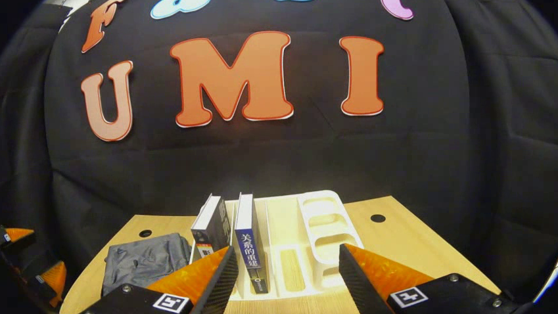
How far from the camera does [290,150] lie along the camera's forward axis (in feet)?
2.114

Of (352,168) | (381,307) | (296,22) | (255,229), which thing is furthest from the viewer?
(352,168)

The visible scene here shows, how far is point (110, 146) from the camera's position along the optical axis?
1.837ft

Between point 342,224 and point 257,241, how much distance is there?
0.606 feet

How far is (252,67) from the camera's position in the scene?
1.742 feet

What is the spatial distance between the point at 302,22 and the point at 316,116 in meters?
0.335

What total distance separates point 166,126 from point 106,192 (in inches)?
16.13

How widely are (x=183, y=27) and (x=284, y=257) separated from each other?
829 mm

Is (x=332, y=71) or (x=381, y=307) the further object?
(x=332, y=71)

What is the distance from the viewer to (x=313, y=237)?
394 millimetres

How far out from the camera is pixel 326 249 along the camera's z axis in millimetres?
371

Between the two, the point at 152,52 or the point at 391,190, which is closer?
the point at 152,52

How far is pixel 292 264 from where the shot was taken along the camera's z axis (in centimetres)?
48.1

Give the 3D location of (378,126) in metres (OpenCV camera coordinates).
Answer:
(0.323, -0.114, 0.620)

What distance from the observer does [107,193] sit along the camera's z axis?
596mm

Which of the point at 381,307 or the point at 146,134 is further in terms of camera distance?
the point at 146,134

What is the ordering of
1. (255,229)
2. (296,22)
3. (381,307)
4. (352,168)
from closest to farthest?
(381,307) < (255,229) < (296,22) < (352,168)

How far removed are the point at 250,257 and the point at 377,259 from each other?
0.286 meters

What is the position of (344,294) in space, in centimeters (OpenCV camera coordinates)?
(14.5, 34.6, 35.4)

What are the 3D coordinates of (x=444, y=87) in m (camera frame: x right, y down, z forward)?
(0.623, -0.304, 0.565)

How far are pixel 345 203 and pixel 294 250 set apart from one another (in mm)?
299

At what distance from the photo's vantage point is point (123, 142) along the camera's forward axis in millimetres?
575

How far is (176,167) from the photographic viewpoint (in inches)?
25.61
